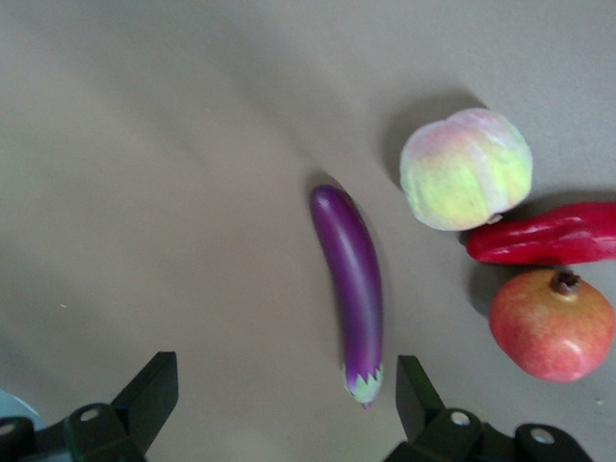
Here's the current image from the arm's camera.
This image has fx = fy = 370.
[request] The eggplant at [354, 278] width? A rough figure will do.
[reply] ~4 centimetres
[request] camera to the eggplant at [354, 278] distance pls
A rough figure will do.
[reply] ~30 centimetres
